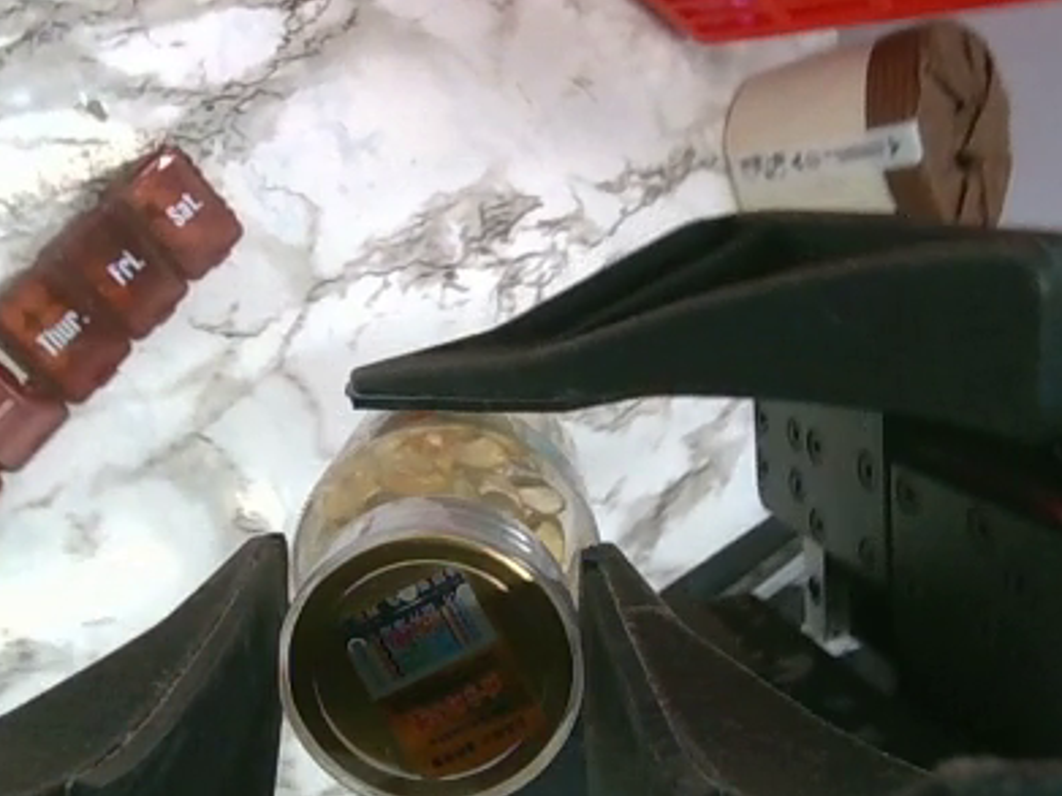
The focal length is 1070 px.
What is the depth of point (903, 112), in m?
0.509
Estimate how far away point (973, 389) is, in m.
0.122
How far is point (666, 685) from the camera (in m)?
0.090
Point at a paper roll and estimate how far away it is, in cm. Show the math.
Position in the image: (894, 123)
Edge pixels: (729, 123), (1009, 123)
Size in pixels = 1009 − 729 = 280 px
Physical size ≈ 14.5 cm
Depth = focal length × physical size ÷ size in pixels = 1070 × 14.5 ÷ 280 = 55.4 cm
